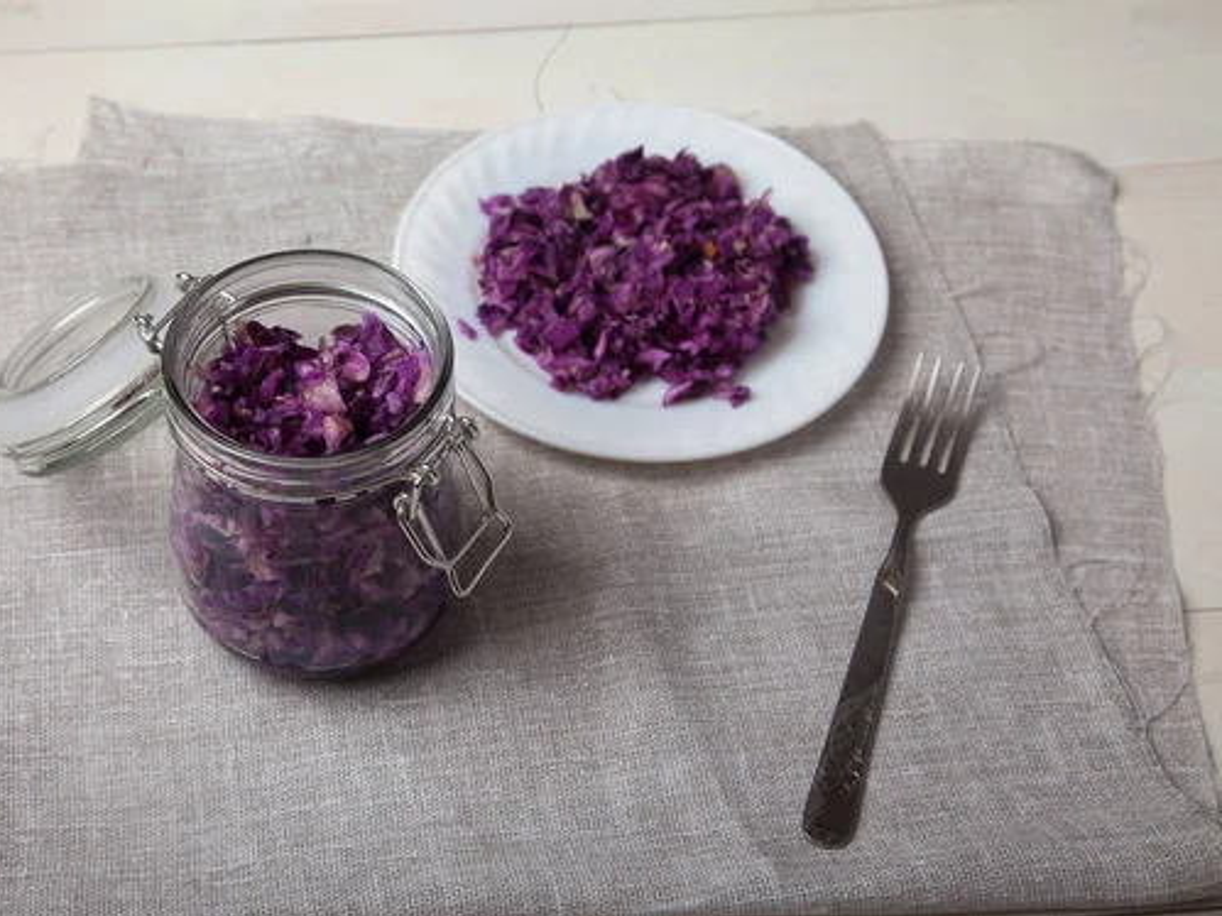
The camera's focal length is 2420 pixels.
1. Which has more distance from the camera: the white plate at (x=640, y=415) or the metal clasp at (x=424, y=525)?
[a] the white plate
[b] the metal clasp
a
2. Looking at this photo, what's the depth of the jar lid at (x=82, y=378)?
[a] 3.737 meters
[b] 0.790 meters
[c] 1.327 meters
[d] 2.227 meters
b
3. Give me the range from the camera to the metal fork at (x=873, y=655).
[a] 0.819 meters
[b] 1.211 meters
a
